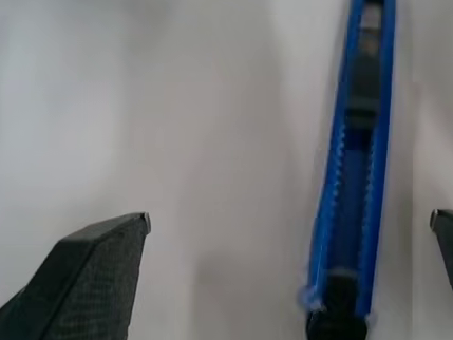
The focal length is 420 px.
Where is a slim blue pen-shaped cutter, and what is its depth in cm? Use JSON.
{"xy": [341, 269], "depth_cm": 10.5}
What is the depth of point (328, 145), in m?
0.12
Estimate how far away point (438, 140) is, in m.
0.12
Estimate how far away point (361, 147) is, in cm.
11.7
